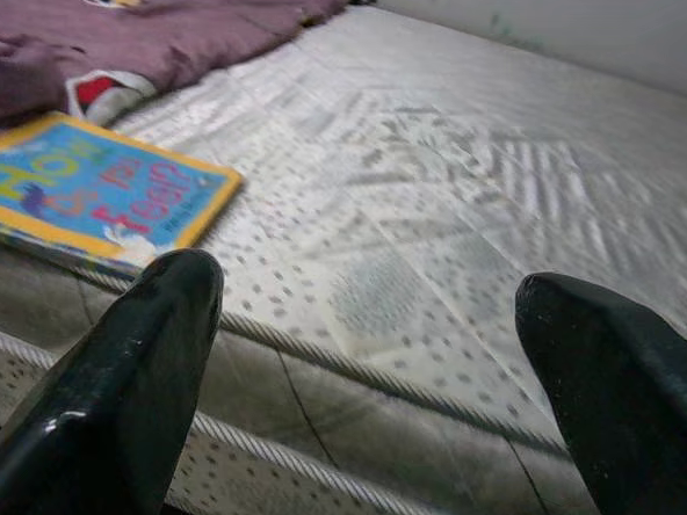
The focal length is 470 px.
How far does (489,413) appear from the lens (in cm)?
28.0

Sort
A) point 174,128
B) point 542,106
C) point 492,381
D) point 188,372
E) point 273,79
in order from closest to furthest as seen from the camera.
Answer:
point 188,372 < point 492,381 < point 174,128 < point 273,79 < point 542,106

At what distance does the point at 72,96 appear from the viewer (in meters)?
0.44

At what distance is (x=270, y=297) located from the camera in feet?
1.05

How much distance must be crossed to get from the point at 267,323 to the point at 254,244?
0.08 metres

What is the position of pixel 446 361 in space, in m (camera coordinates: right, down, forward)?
(0.067, 0.068, 0.308)

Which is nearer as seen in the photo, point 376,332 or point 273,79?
point 376,332

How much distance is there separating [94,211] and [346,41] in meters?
0.76

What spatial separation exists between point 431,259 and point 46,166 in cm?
31.5

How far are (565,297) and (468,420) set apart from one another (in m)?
0.22

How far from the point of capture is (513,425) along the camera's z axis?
0.910 ft

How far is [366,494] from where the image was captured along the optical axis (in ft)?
0.96

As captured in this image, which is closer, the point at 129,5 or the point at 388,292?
the point at 388,292

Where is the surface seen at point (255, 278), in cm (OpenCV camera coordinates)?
(-6.2, 1.5, 33.3)

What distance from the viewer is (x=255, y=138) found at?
0.51 m

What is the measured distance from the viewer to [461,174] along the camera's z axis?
1.788ft

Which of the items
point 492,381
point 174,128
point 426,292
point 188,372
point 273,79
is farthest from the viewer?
point 273,79

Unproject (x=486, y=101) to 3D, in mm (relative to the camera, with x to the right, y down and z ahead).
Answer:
(248, -270, 811)

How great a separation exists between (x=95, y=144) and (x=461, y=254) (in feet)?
1.09

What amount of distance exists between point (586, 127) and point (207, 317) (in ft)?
2.96

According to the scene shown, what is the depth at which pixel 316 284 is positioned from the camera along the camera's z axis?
0.34 meters

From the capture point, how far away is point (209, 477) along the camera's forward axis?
337 mm

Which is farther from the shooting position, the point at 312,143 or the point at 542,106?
the point at 542,106
